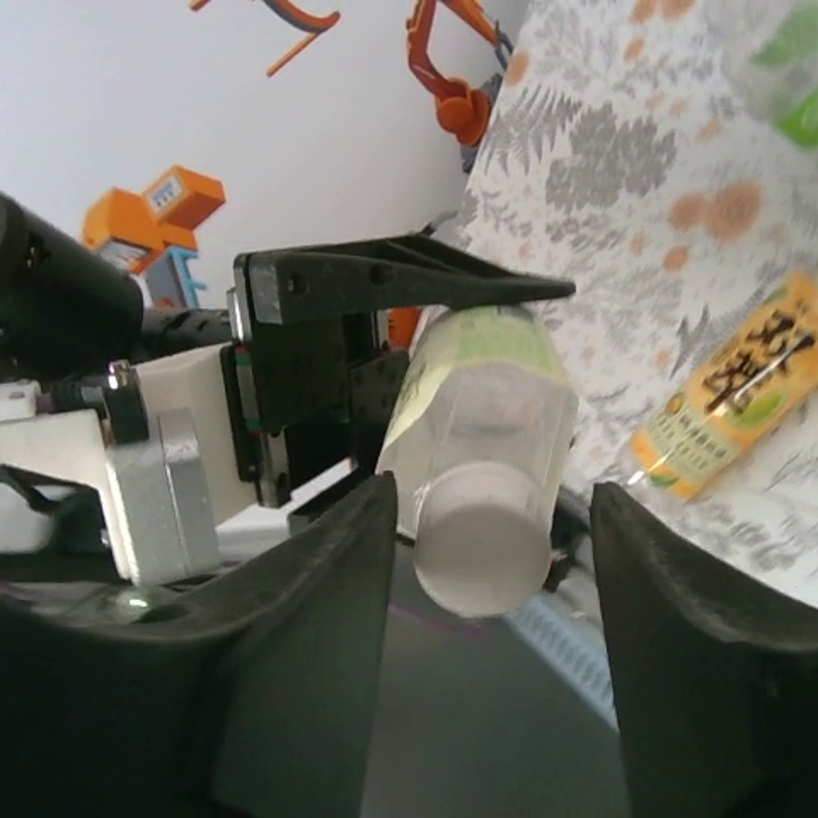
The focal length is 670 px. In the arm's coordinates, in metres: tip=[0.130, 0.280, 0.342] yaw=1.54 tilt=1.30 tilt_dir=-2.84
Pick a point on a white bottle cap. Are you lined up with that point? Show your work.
White bottle cap: pixel (483, 537)
Where the gripper would land if it went straight down: (493, 492)
Gap right in the image ≈ -0.002 m
Gap up in the image ≈ -0.010 m
Image right, in the arm's axes = (cos(yaw), sin(yaw)) = (cos(1.54), sin(1.54)) = (0.031, 1.000)
Image up, in the arm's axes = (-sin(yaw), cos(yaw)) = (-1.000, 0.031)
Move = gap right × image right + gap up × image up = -0.002 × (0.031, 1.000) + (-0.010) × (-1.000, 0.031) = (0.010, -0.002) m
Target = tip + move = (0.130, 0.280) + (0.010, -0.002) = (0.140, 0.278) m
Distance to move = √(0.010² + (-0.002)²) = 0.010 m
Lined up (within 0.02 m)? 0.010 < 0.02, so yes
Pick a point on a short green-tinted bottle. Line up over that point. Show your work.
Short green-tinted bottle: pixel (813, 77)
Where the gripper would land if it went straight down: (493, 492)
Gap right in the image ≈ -0.002 m
Gap up in the image ≈ 0.246 m
Image right, in the arm's axes = (cos(yaw), sin(yaw)) = (cos(1.54), sin(1.54)) = (0.031, 1.000)
Image up, in the arm's axes = (-sin(yaw), cos(yaw)) = (-1.000, 0.031)
Move = gap right × image right + gap up × image up = -0.002 × (0.031, 1.000) + 0.246 × (-1.000, 0.031) = (-0.246, 0.006) m
Target = tip + move = (0.130, 0.280) + (-0.246, 0.006) = (-0.116, 0.286) m
Distance to move = √((-0.246)² + 0.006²) = 0.246 m
Lined up already (within 0.02 m)? 0.246 ≥ 0.02, so no
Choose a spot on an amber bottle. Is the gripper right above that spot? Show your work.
Amber bottle: pixel (754, 384)
Where the gripper would land if it went straight down: (493, 492)
Gap right in the image ≈ -0.079 m, after correcting for the viewing angle (in raw pixels, the point is right of the landing spot)
Gap up in the image ≈ 0.102 m
Image right, in the arm's axes = (cos(yaw), sin(yaw)) = (cos(1.54), sin(1.54)) = (0.031, 1.000)
Image up, in the arm's axes = (-sin(yaw), cos(yaw)) = (-1.000, 0.031)
Move = gap right × image right + gap up × image up = -0.079 × (0.031, 1.000) + 0.102 × (-1.000, 0.031) = (-0.104, -0.076) m
Target = tip + move = (0.130, 0.280) + (-0.104, -0.076) = (0.026, 0.204) m
Distance to move = √((-0.104)² + (-0.076)²) = 0.129 m
Lined up (within 0.02 m)? 0.129 ≥ 0.02, so no
